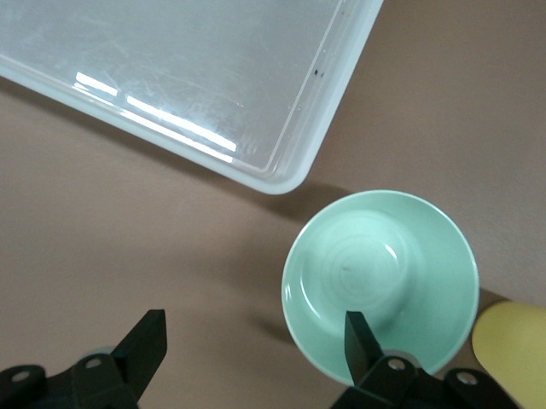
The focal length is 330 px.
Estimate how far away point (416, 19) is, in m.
0.238
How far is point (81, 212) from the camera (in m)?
0.226
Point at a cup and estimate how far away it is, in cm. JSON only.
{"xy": [381, 255], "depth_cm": 24.1}
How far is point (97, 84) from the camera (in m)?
0.226
